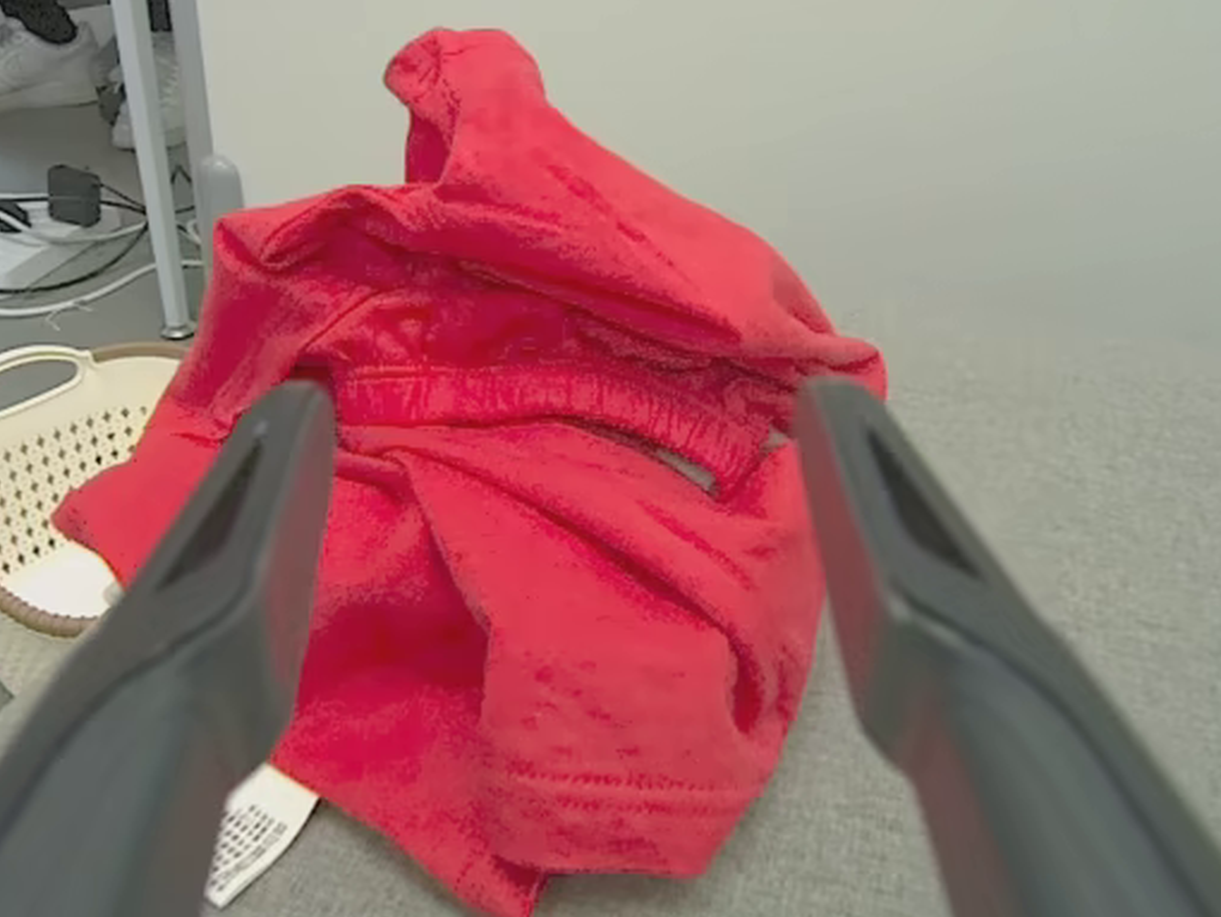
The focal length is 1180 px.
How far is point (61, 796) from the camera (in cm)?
6.7
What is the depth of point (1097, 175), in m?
0.774
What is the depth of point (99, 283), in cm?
143.8
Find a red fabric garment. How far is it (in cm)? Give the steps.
Position in the image: (559, 336)
Edge pixels: (208, 251), (792, 722)
Span in the image = sqrt((792 - 208)**2 + (722 - 251)**2) = 750 px
Physical span ~ 19.5 cm
Depth = focal length * physical span / span in the image = 1180 * 19.5 / 750 = 30.7 cm
